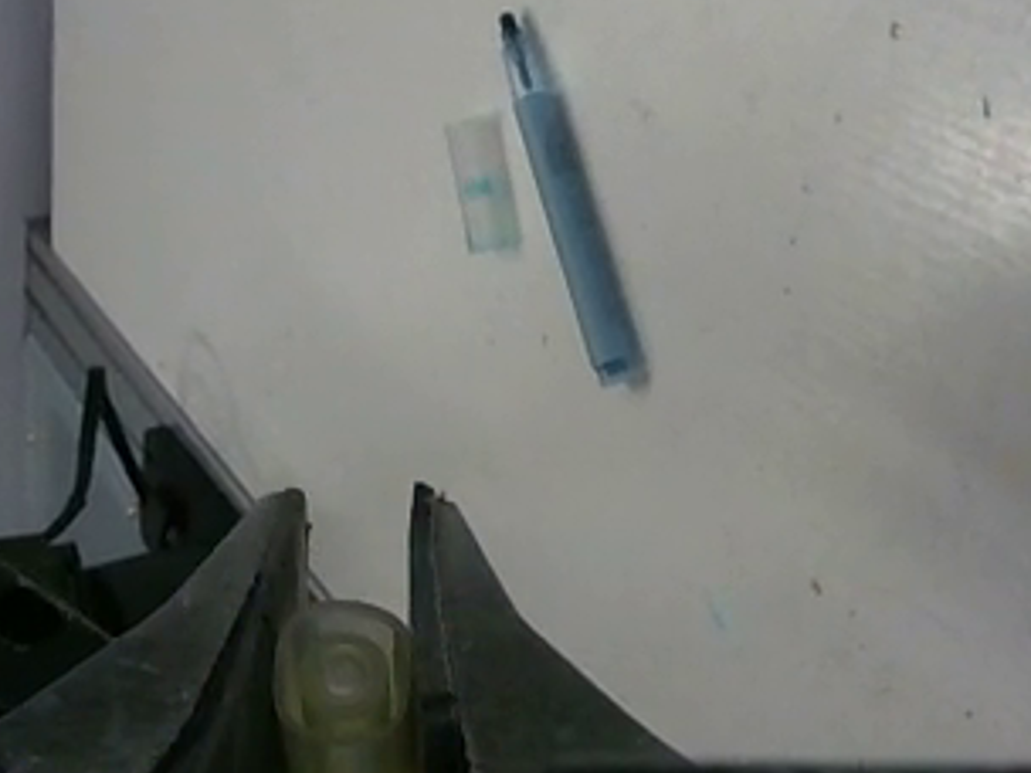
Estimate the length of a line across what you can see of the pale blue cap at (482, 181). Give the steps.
Actual span ≈ 4.0 cm
Edges: (471, 120), (497, 253)
Span in pixels = √((497 - 471)² + (253 - 120)²) = 136 px
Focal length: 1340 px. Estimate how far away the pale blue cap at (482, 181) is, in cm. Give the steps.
Distance = focal length · actual span / span in pixels = 1340 · 4.0 / 136 = 39.4 cm
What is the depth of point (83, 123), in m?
0.682
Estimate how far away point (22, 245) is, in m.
0.782
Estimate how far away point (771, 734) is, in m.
0.331
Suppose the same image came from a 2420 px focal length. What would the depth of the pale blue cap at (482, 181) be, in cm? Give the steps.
Distance = focal length · actual span / span in pixels = 2420 · 4.0 / 136 = 71.2 cm
